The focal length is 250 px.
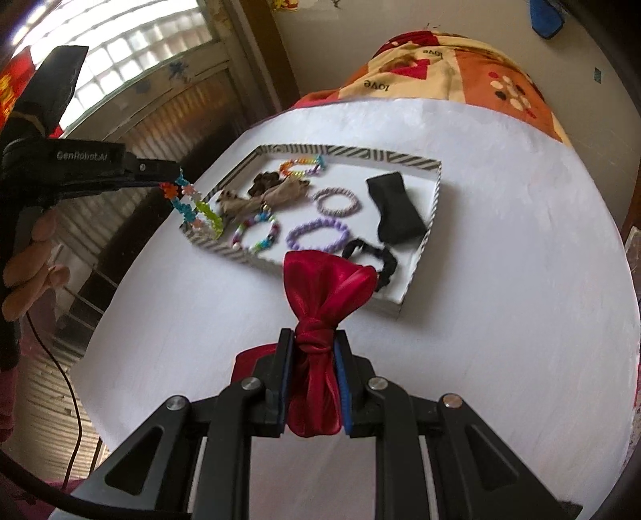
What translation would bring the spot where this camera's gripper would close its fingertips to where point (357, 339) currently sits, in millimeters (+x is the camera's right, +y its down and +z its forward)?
(43, 25, 91)

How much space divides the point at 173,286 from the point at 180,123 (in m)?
0.44

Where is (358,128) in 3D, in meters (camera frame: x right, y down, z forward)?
(0.087, -0.258, 0.378)

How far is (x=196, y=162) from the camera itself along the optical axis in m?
0.56

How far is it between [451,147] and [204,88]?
0.61m

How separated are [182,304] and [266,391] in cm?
27.3

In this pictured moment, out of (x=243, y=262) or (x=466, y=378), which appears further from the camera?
(x=243, y=262)

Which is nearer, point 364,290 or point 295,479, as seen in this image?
point 364,290

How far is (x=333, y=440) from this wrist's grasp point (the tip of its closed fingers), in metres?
0.12

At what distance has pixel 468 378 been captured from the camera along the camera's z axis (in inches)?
6.69

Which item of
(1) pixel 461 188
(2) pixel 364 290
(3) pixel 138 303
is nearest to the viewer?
(2) pixel 364 290

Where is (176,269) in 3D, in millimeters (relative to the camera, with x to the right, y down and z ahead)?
(-203, -6, 338)

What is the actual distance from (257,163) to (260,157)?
0.050ft

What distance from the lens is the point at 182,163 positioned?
20.63 inches

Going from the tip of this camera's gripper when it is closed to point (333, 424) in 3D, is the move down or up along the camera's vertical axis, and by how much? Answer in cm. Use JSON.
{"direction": "down", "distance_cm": 2.7}

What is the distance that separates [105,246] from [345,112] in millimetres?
579

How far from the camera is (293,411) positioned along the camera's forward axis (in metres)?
0.10

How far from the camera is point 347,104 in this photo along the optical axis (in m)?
0.40

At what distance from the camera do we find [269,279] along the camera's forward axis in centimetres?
28.3

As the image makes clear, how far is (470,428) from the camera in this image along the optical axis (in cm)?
5.0

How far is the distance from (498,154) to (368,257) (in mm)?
297

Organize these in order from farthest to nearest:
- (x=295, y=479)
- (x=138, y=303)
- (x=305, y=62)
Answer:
(x=305, y=62) > (x=138, y=303) > (x=295, y=479)

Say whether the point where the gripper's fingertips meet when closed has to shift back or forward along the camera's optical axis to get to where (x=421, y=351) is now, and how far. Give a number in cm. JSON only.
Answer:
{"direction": "forward", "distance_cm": 6.8}

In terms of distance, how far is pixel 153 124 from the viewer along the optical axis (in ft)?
1.34

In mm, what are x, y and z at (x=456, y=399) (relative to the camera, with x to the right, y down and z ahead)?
(47, 41, 61)

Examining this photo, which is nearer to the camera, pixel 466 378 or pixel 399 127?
pixel 466 378

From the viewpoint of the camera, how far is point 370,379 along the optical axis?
7.7 centimetres
